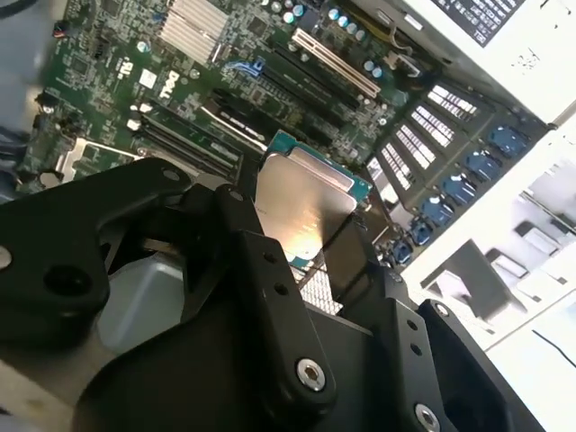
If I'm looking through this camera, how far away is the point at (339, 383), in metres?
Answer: 0.071 m from the camera.
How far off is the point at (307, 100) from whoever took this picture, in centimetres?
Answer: Roughly 32.3 cm from the viewpoint.
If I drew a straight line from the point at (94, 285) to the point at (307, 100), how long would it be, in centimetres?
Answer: Roughly 29.0 cm.
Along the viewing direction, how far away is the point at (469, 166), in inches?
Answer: It's roughly 9.1 in from the lens.
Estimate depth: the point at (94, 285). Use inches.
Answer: 2.5 in from the camera.
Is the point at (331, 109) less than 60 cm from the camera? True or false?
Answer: True
